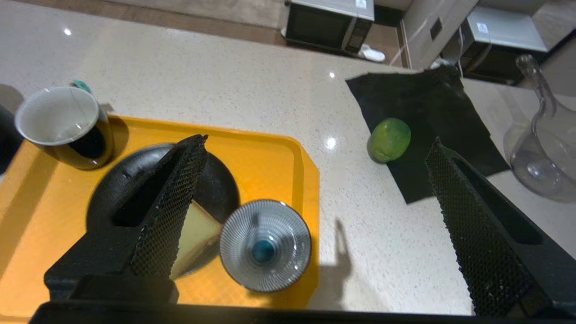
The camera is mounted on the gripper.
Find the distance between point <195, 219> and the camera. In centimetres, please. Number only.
39.7
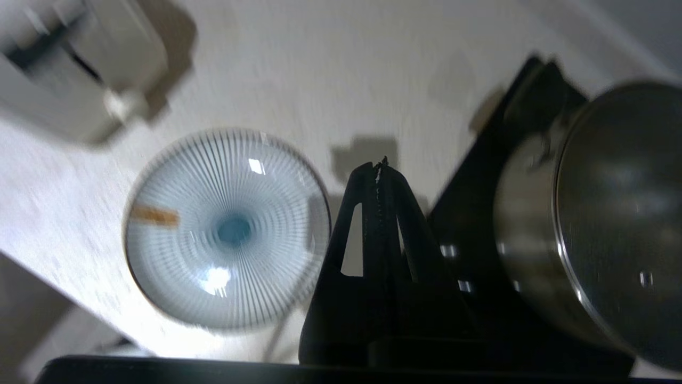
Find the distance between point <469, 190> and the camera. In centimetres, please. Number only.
40.8
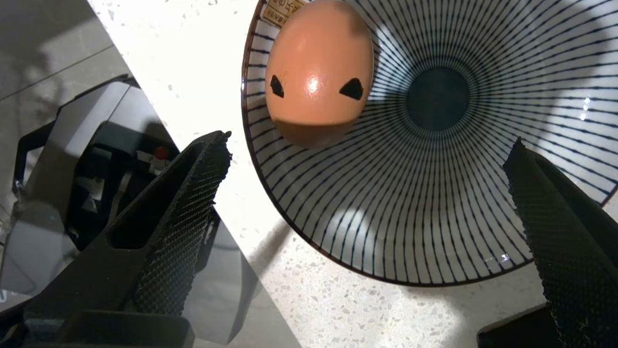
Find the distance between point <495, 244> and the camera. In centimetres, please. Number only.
18.7
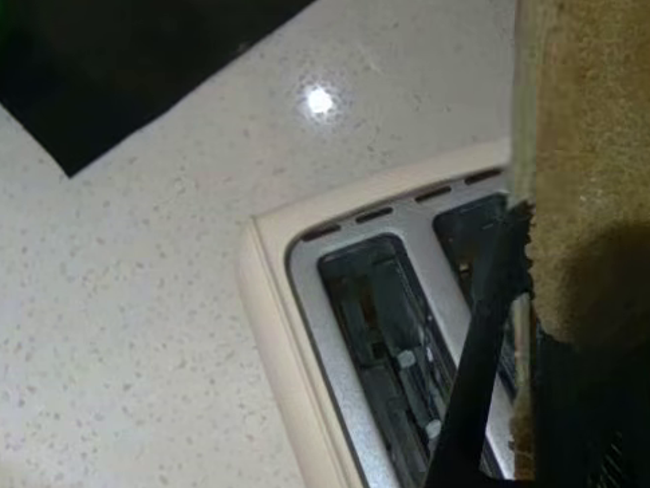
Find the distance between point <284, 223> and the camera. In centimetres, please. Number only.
30.4
